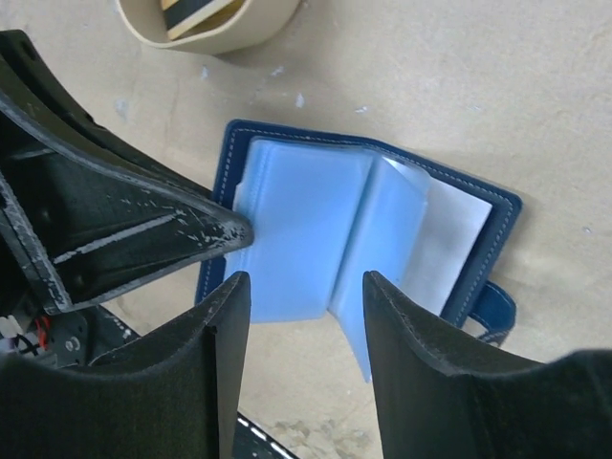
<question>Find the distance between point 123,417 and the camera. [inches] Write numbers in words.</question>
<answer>two inches</answer>
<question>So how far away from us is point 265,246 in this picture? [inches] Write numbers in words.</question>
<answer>eight inches</answer>
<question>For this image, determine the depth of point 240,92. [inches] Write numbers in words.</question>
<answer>ten inches</answer>
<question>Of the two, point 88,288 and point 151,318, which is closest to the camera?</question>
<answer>point 88,288</answer>
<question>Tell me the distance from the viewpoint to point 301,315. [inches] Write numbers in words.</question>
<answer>nine inches</answer>
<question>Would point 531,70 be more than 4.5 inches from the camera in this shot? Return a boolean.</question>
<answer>true</answer>
